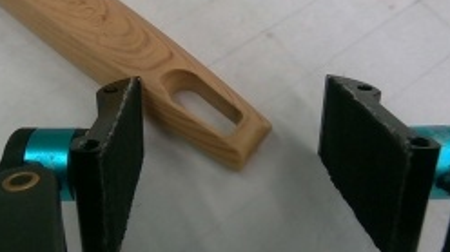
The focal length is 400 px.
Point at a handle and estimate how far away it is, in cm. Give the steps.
Pixel: (80, 20)
Edge pixels: (74, 62), (118, 0)
Apparent span = √((118 − 74)² + (62 − 0)²) = 76 px
Actual span ≈ 2.1 cm
Distance from the camera = focal length × actual span ÷ apparent span = 400 × 2.1 ÷ 76 = 11.1 cm
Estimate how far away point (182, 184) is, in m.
0.103
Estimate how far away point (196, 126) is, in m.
0.102
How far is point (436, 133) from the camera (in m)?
0.070
